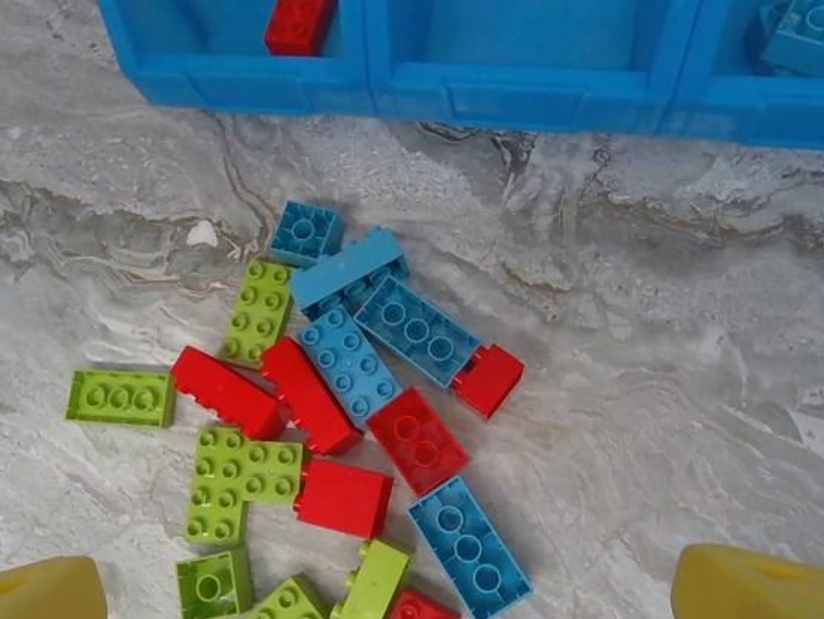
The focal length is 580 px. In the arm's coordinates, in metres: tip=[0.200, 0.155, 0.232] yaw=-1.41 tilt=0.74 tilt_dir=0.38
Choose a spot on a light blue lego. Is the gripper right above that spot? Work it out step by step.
Light blue lego: at (811, 30)
Going straight down, the gripper lands at: (467, 539)
Error right in the picture ≈ 0.188 m
Error up in the picture ≈ 0.243 m
Picture right, in the arm's axes = (cos(yaw), sin(yaw)) = (cos(-1.41), sin(-1.41)) = (0.160, -0.987)
Picture up, in the arm's axes = (-sin(yaw), cos(yaw)) = (0.987, 0.160)
Move = error right × picture right + error up × picture up = 0.188 × (0.160, -0.987) + 0.243 × (0.987, 0.160) = (0.270, -0.147) m
New position = tip + move = (0.200, 0.155) + (0.270, -0.147) = (0.470, 0.008) m
Length of the move = √(0.270² + (-0.147)²) = 0.307 m
Lined up (within 0.02 m)? 0.307 ≥ 0.02, so no
